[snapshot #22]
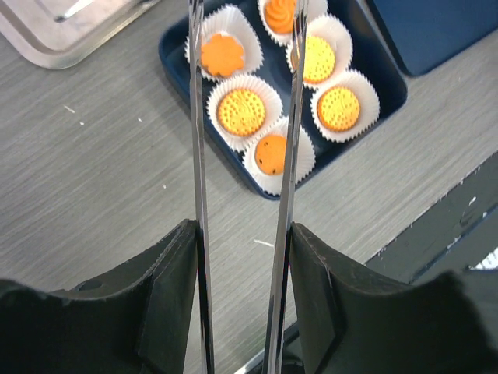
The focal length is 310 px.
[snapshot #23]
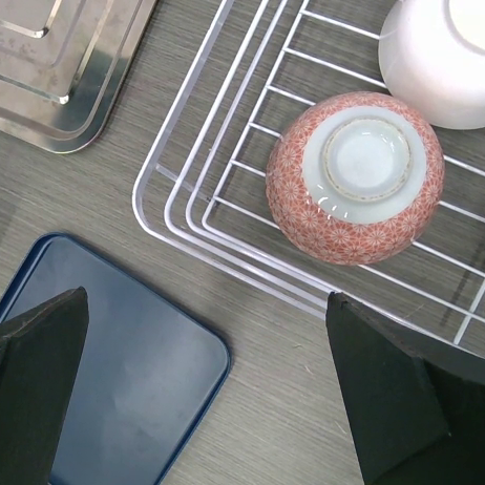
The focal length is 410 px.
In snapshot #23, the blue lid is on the left.
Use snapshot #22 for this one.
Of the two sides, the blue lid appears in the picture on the right.
